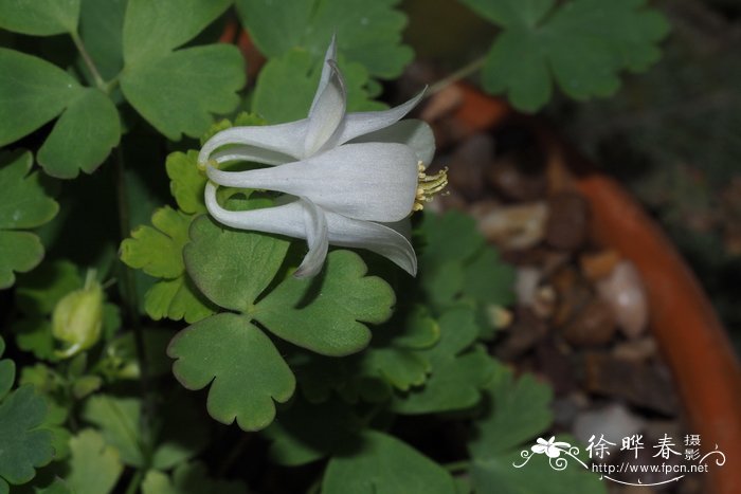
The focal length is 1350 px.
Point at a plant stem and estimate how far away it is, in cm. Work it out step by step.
Pixel: (132, 297)
Endpoints: (118, 147), (147, 454)
Apparent span = √((147 − 118)² + (454 − 147)²) = 308 px
Real span ≈ 6.6 cm
Distance = focal length × real span ÷ apparent span = 1350 × 6.6 ÷ 308 = 28.9 cm
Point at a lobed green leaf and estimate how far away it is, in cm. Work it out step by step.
Pixel: (328, 307)
Endpoints: (258, 321), (393, 293)
Apparent span = √((393 − 258)² + (321 − 293)²) = 138 px
Real span ≈ 2.5 cm
Distance = focal length × real span ÷ apparent span = 1350 × 2.5 ÷ 138 = 24.5 cm
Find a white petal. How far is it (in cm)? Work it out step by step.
Pixel: (342, 181)
Endpoints: (209, 177), (416, 181)
Apparent span = √((416 − 209)² + (181 − 177)²) = 207 px
Real span ≈ 3.6 cm
Distance = focal length × real span ÷ apparent span = 1350 × 3.6 ÷ 207 = 23.5 cm
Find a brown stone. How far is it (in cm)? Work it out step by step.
Pixel: (630, 382)
Endpoints: (584, 364), (678, 401)
Apparent span = √((678 − 584)² + (401 − 364)²) = 101 px
Real span ≈ 2.8 cm
Distance = focal length × real span ÷ apparent span = 1350 × 2.8 ÷ 101 = 37.4 cm
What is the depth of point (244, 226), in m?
0.241
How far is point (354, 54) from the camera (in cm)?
31.3
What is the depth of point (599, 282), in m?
0.396
